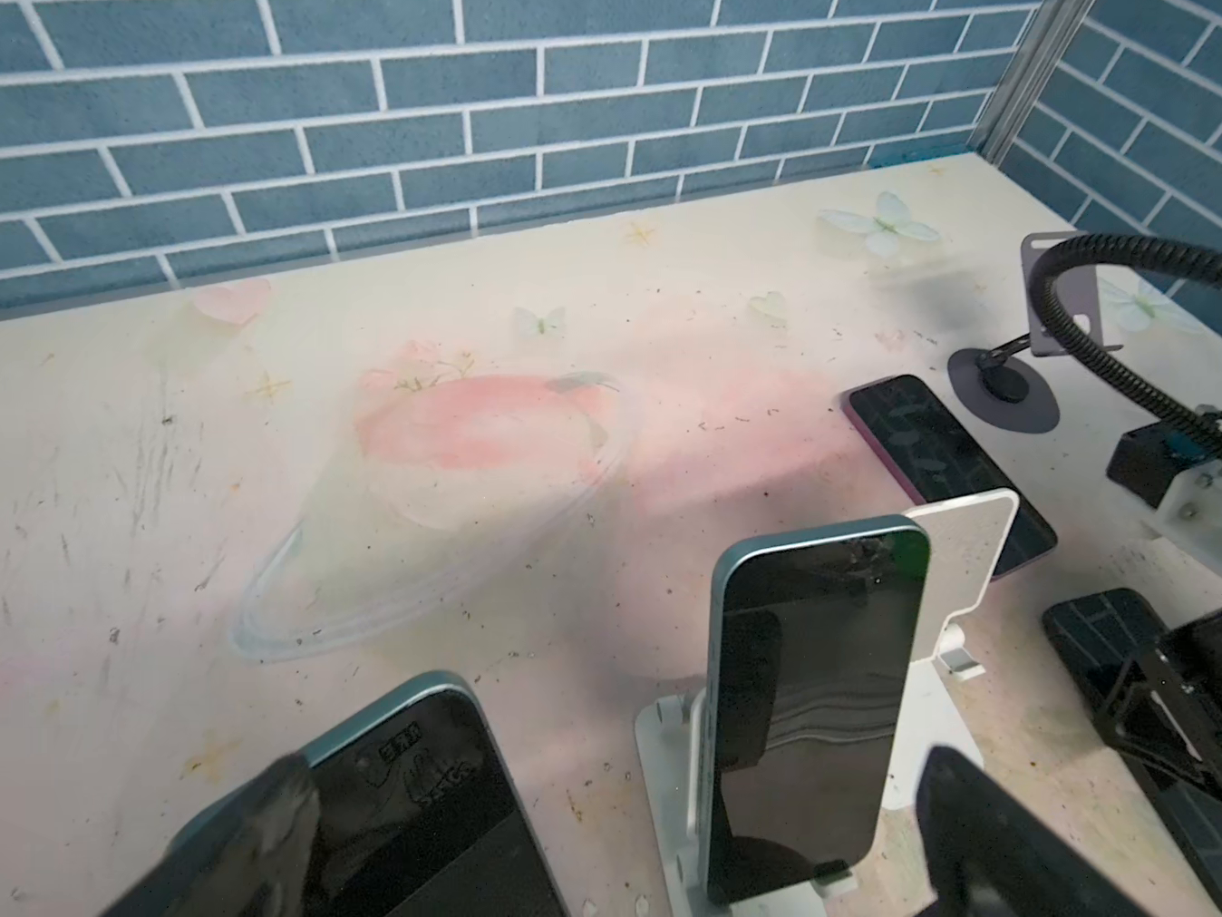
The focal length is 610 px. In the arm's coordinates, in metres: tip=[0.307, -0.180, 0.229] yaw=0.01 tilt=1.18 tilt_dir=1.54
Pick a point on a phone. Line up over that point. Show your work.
Phone: pixel (819, 593)
Spot straight below the gripper: (564, 875)
Offset right in the picture: about 0.073 m
Offset up in the picture: about 0.061 m
Picture right, in the arm's axes = (cos(yaw), sin(yaw)) = (cos(0.01), sin(0.01)) = (1.000, 0.010)
Picture up, in the arm's axes = (-sin(yaw), cos(yaw)) = (-0.010, 1.000)
Move = offset right * picture right + offset up * picture up = 0.073 * (1.000, 0.010) + 0.061 * (-0.010, 1.000) = (0.072, 0.062) m
Goal = tip + move = (0.307, -0.180) + (0.072, 0.062) = (0.379, -0.118) m
Length of the move = sqrt(0.072^2 + 0.062^2) = 0.095 m
Lined up to begin with (within 0.02 m)? 0.095 >= 0.02, so no
